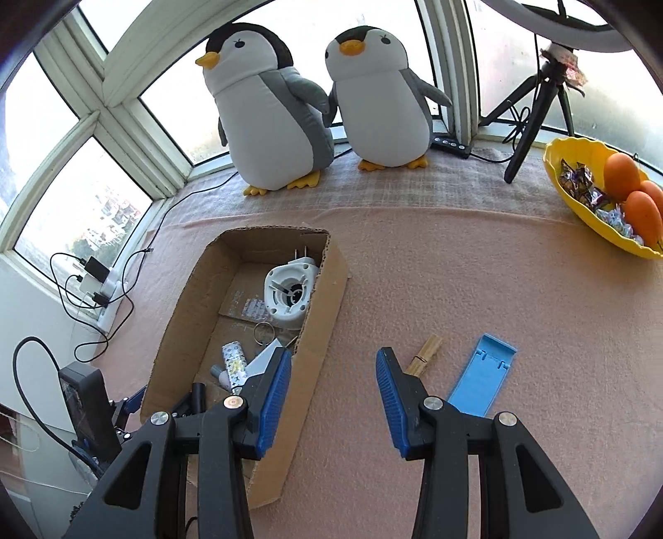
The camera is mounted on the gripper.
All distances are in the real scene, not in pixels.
Q: Pixel column 382, row 370 is how far from pixel column 260, row 445?
A: About 5.9 cm
Q: Along the viewing direction, how far away is pixel column 293, row 236?
A: About 25.4 cm
Q: For my depth test, please say which of pixel column 252, row 340 and pixel column 382, row 370 is the farther object.
A: Pixel column 252, row 340
Q: So how far away from us is pixel column 535, row 366 in this picture?
A: About 16.6 cm
